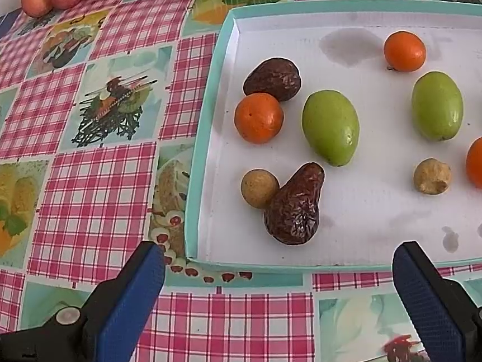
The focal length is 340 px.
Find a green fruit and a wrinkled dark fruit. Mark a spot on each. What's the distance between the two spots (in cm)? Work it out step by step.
Green fruit: pixel (329, 114), depth ≈ 22.3 cm
Wrinkled dark fruit: pixel (292, 213), depth ≈ 19.9 cm
Difference across the image ≈ 6.5 cm
Depth difference = 22.3 - 19.9 = 2.4 cm
Total distance = sqrt(difference across the image^2 + depth difference^2) = sqrt(6.5^2 + 2.4^2) = 6.9 cm
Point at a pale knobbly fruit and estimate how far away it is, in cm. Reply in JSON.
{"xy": [431, 177], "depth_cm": 20.4}
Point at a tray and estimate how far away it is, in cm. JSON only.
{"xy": [372, 208], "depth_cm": 22.0}
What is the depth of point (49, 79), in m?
0.355
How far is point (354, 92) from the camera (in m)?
0.267
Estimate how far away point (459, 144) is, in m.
0.232
